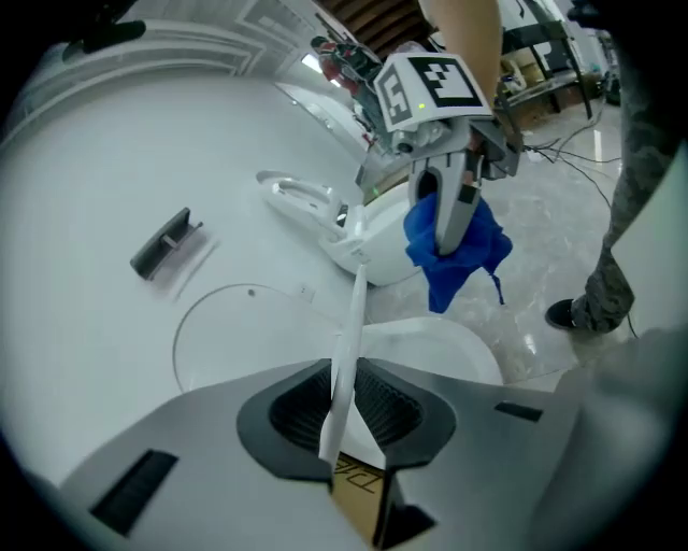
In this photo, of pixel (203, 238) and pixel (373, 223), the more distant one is pixel (373, 223).
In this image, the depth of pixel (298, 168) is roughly 118.8 cm.
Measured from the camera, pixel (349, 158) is 218.4 cm away.
